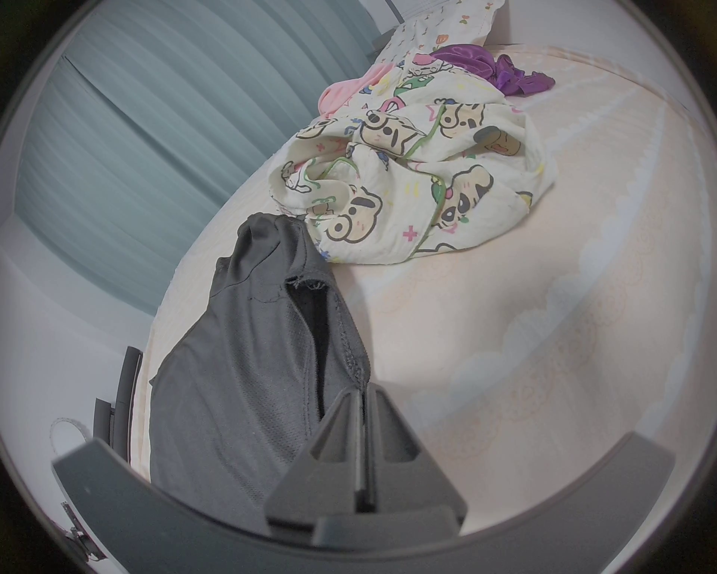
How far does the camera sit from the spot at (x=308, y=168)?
13.3cm
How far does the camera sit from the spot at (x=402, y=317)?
9.9cm
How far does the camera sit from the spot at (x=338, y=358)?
10.1cm
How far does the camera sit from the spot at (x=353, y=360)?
9.5cm
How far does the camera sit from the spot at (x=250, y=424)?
11.1cm
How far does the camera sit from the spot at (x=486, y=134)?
8.3cm
